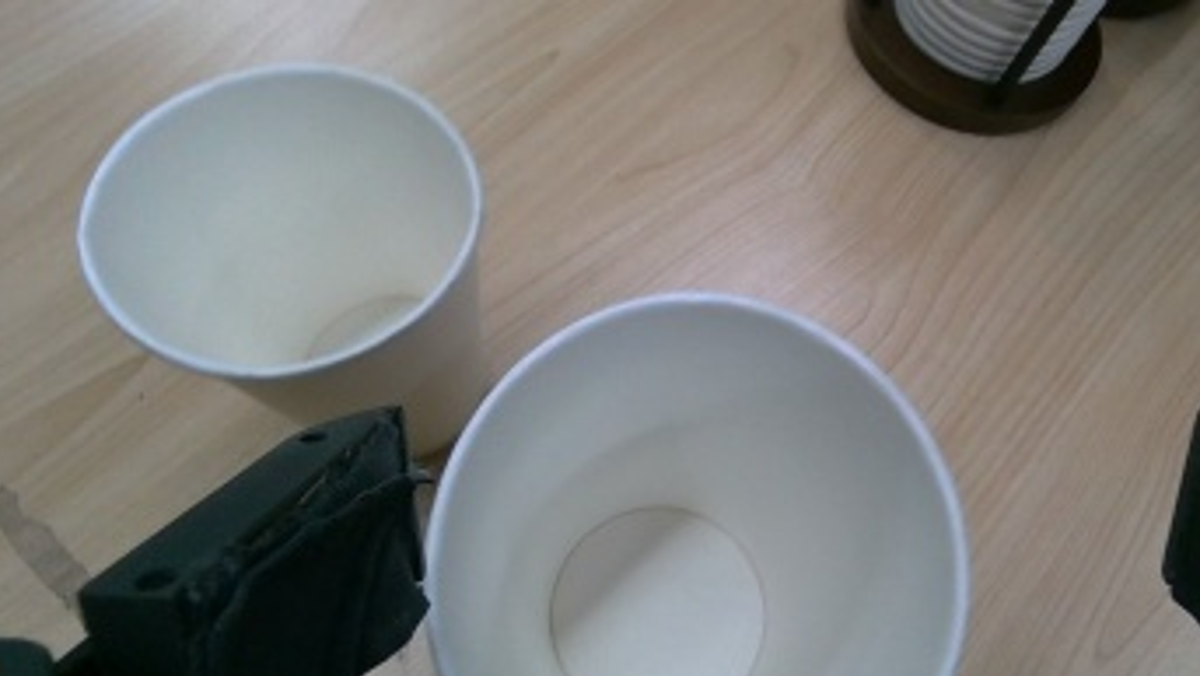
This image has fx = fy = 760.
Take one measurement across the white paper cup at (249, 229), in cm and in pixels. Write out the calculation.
Actual span ≈ 7.6 cm
Edges: (85, 195), (472, 277)
Span in the image = √((472 - 85)² + (277 - 195)²) = 396 px
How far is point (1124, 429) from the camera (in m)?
0.265
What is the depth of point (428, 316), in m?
0.152
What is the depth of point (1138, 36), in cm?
33.5
